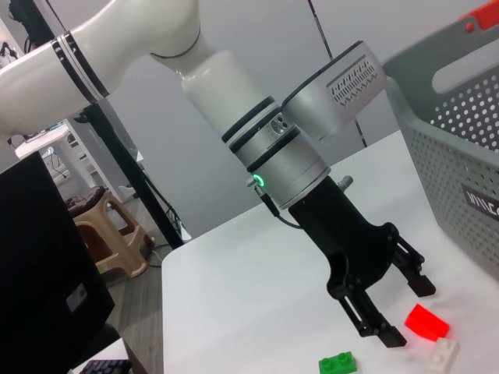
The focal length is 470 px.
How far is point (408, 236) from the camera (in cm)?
54.8
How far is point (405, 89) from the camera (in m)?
0.506
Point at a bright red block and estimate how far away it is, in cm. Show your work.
Location: (426, 322)
Endpoints: (419, 337), (434, 315)
Size in pixels = sqrt((434 - 419)^2 + (337 - 315)^2) = 27 px
Physical size ≈ 2.3 cm
Depth = focal length * physical size / size in pixels = 470 * 2.3 / 27 = 40.0 cm
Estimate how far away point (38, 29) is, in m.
1.161
